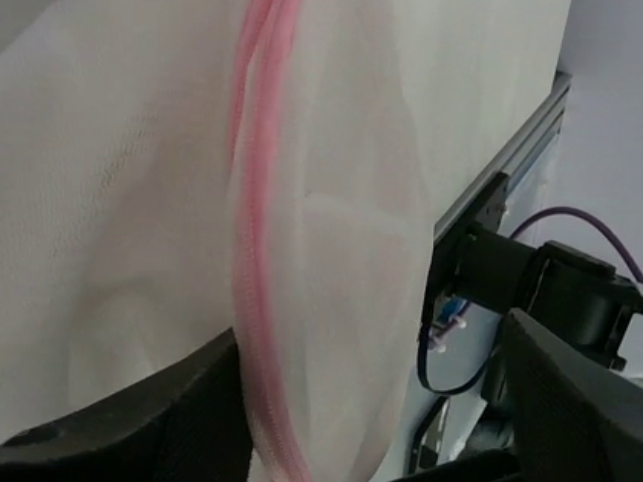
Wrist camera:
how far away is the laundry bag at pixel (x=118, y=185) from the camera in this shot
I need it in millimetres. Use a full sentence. Looking through the camera, the laundry bag at pixel (x=118, y=185) is about 176mm away.
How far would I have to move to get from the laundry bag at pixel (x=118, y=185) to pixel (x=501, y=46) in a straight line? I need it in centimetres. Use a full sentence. The laundry bag at pixel (x=118, y=185) and pixel (x=501, y=46) are 35.0cm apart.
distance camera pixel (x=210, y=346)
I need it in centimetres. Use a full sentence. Measured from the camera, pixel (x=210, y=346) is 12.2cm away.
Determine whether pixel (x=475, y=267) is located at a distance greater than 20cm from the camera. yes
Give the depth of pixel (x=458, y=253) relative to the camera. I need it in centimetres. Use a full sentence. Seen from the camera, pixel (x=458, y=253) lies at a depth of 48.4cm.
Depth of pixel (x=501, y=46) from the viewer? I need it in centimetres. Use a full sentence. From the viewpoint of this photo, pixel (x=501, y=46) is 43.8cm away.
